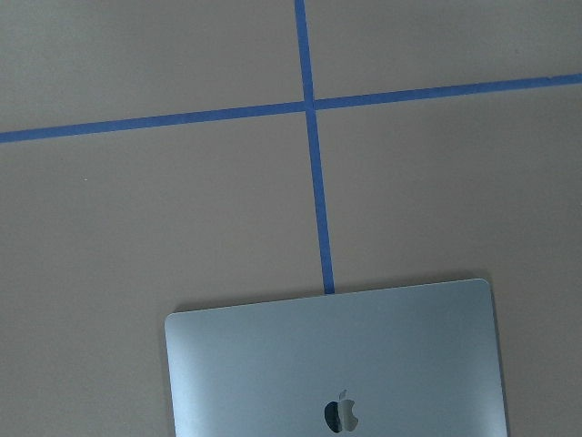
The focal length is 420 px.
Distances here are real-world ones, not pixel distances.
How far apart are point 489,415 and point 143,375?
0.328 metres

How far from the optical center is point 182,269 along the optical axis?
0.407m

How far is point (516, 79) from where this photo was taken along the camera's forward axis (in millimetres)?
410

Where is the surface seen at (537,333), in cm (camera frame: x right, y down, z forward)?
(23.6, 10.8, 40.3)

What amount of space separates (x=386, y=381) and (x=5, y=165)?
42.0cm

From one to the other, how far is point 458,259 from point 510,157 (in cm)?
11.0

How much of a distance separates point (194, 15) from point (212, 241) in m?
0.221

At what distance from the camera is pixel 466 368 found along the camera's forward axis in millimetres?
393

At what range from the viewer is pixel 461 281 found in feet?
1.301

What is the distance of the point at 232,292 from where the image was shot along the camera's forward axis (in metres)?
0.406

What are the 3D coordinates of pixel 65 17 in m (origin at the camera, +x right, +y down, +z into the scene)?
(-0.221, -0.198, 0.412)

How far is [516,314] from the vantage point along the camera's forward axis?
404 mm

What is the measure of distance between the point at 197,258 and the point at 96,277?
9.9cm

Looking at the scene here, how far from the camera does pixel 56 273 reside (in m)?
0.407

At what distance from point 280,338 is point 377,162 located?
7.54 inches

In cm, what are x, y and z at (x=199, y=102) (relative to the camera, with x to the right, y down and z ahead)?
(-8.9, -11.4, 41.0)

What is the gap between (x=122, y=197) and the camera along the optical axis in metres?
0.409

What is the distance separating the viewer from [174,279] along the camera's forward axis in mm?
407
